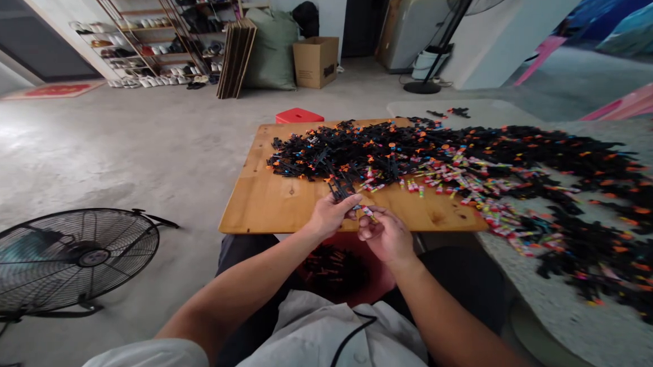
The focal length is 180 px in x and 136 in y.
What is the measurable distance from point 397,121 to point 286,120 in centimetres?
69.8

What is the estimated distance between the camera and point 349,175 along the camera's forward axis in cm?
56.0

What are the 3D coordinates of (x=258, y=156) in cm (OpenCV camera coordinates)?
(-25.8, -13.7, 65.8)

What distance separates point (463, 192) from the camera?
0.532 metres

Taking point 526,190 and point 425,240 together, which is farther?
point 425,240

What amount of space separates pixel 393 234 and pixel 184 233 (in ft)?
3.791

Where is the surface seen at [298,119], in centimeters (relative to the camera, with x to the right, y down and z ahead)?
(-18.8, -56.4, 118.5)

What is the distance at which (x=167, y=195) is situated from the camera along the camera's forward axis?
3.779ft

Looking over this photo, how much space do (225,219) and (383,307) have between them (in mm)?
480

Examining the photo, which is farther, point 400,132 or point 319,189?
point 400,132

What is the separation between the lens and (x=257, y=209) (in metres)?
0.491

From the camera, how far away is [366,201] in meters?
0.526

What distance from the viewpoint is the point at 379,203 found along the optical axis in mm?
525

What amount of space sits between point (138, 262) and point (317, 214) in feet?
3.733

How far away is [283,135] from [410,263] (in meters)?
0.695

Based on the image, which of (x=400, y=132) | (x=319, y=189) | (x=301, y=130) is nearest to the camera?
(x=319, y=189)

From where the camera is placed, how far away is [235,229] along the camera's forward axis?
448 millimetres

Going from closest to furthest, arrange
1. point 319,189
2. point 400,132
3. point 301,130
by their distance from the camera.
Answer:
1. point 319,189
2. point 400,132
3. point 301,130

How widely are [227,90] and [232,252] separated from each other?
113.52 inches

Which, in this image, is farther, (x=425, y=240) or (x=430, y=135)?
(x=425, y=240)

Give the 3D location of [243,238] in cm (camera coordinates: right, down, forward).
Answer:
(-21.8, 19.1, 44.3)

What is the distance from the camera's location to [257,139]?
742 mm

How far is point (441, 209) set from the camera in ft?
1.671
